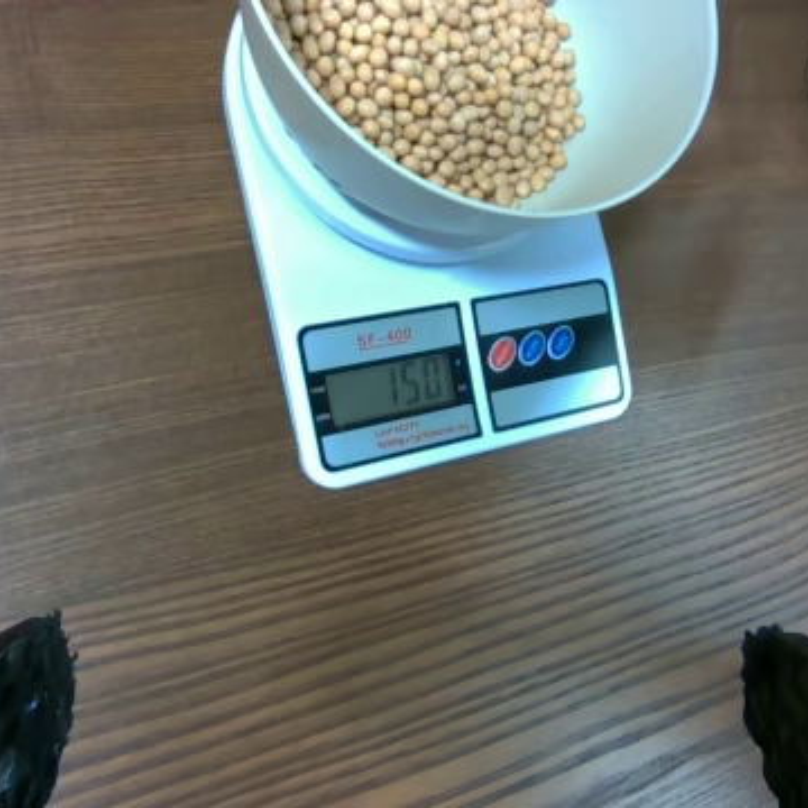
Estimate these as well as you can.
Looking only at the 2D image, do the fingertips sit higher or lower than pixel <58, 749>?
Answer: higher
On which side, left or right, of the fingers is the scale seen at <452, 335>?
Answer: right
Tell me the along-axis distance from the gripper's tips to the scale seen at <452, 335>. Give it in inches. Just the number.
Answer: 8.1
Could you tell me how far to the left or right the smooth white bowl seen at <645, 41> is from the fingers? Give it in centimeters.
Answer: 8.3 to the right
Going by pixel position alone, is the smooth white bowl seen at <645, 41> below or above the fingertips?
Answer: above
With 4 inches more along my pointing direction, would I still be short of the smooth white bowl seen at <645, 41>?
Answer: yes
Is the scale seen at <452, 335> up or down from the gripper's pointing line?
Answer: down
